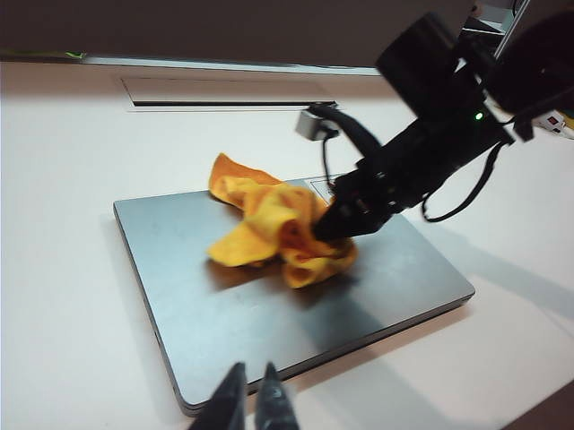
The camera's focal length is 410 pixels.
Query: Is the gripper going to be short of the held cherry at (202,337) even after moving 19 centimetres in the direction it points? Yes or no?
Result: Held cherry not visible.
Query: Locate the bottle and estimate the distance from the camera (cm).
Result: Bottle not found.
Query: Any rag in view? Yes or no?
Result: Yes.
